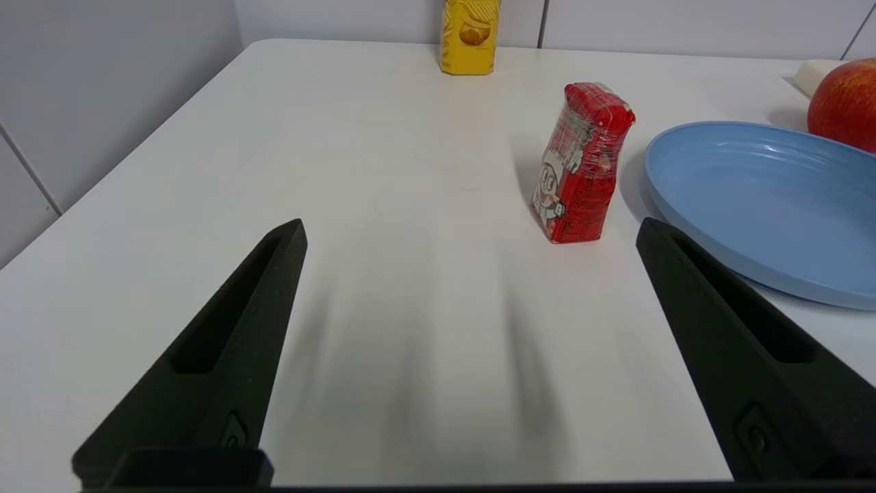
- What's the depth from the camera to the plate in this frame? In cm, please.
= 33.6
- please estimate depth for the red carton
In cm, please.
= 25.5
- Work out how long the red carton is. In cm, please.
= 9.5
